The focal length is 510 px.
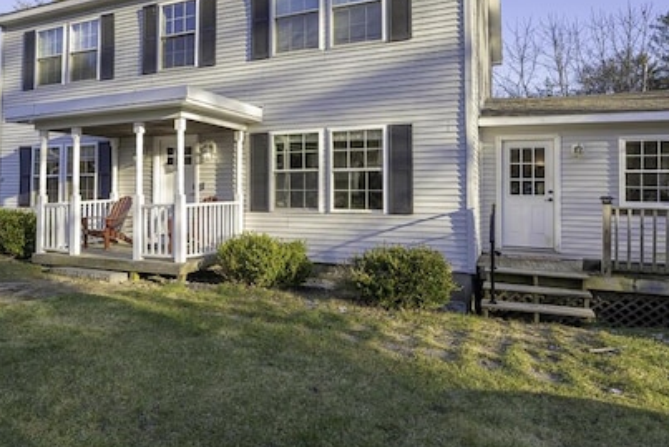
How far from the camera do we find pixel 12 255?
9.98 m

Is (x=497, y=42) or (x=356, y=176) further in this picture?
(x=497, y=42)

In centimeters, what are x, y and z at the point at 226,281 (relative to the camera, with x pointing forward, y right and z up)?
(816, -175, -91)

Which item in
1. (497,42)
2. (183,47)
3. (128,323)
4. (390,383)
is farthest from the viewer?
(497,42)

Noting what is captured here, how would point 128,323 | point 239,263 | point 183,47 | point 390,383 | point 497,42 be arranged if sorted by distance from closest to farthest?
1. point 390,383
2. point 128,323
3. point 239,263
4. point 183,47
5. point 497,42

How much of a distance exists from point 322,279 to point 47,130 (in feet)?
18.4

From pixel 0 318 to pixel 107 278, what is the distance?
8.25ft

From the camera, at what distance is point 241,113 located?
848cm

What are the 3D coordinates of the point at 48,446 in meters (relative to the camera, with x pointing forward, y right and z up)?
(3.00, -1.69, -1.30)

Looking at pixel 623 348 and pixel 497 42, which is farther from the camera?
pixel 497 42

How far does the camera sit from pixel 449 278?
7082mm

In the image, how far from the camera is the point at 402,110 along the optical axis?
807cm

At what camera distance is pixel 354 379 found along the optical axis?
4.41 metres

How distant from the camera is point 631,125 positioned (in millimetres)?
8202

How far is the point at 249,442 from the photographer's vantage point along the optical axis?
3.24 metres

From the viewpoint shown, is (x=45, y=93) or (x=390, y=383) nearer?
(x=390, y=383)

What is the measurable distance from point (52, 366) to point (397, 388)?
2897mm

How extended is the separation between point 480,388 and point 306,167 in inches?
207

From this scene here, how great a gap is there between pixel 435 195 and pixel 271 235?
296cm

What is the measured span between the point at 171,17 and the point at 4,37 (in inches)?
193

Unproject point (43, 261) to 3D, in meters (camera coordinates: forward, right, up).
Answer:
(8.54, -5.06, -0.66)

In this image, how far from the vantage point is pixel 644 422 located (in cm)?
387

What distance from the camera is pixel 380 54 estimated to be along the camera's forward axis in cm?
814
